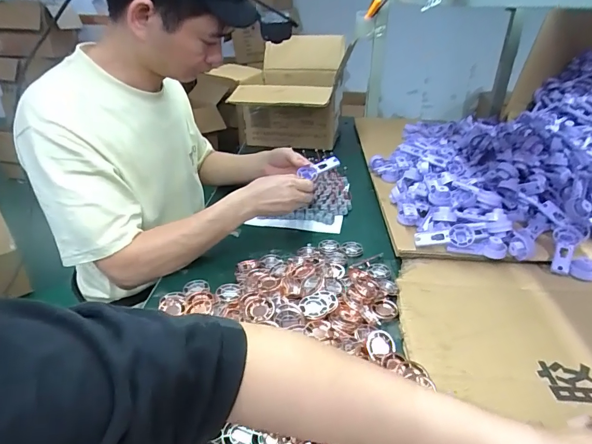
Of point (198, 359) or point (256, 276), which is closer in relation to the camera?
point (198, 359)

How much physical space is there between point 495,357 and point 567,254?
29.0 cm

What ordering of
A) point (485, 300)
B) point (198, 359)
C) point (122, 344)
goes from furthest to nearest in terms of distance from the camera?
point (485, 300) → point (198, 359) → point (122, 344)

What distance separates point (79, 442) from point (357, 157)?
1.05 metres

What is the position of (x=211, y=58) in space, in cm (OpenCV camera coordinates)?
(-14.2, -27.3, 66.5)

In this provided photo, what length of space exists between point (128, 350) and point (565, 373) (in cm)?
48.8

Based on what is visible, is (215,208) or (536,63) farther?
(536,63)

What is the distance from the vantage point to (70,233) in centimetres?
61.0

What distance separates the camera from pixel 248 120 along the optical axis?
1.22m

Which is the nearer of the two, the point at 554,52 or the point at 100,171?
the point at 100,171

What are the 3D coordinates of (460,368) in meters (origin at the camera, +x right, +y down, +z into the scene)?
(0.196, 0.174, 0.475)

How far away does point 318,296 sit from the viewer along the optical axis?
0.55 m

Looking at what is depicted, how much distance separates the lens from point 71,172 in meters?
0.60

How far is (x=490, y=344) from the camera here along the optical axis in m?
0.50

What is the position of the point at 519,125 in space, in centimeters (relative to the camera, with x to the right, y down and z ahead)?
(51.7, -22.3, 92.1)

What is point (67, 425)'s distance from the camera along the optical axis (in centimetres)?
20.3

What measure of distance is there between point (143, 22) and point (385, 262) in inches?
21.29

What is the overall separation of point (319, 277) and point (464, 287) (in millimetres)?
224

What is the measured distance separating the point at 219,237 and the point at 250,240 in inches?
4.29

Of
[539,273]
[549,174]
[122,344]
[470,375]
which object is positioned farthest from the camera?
[549,174]

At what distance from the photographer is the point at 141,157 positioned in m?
0.72

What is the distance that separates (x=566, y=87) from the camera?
115.6 centimetres

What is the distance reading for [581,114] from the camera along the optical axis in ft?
3.31
